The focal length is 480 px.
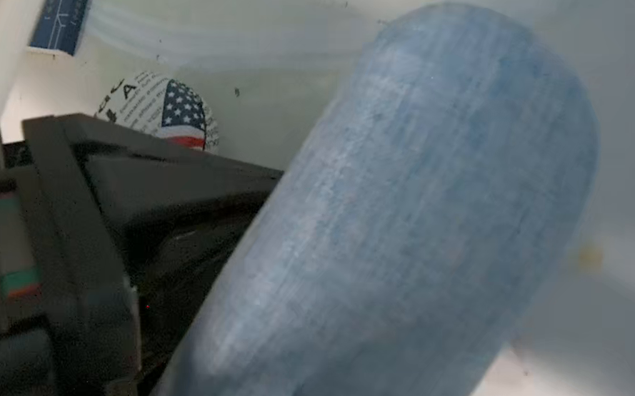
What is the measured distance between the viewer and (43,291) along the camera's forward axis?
7.8cm

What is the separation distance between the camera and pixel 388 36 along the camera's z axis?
0.105m

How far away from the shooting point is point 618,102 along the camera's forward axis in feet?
0.505

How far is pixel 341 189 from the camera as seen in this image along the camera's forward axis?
9.7 cm

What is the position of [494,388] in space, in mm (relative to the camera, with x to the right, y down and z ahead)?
(48, 50, 158)

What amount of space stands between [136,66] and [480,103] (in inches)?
6.95

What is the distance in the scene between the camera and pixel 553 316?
0.154 m

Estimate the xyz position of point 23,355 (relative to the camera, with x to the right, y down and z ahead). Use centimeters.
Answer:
(-4.7, 2.4, 7.2)

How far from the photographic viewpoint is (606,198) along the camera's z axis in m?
0.153

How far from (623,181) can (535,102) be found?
6.2cm

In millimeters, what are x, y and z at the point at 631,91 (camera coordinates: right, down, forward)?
(84, -29, 153)

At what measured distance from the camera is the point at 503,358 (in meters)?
0.158

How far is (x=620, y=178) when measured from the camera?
0.152m

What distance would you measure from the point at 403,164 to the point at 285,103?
0.334 feet

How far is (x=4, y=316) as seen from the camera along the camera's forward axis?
0.242ft
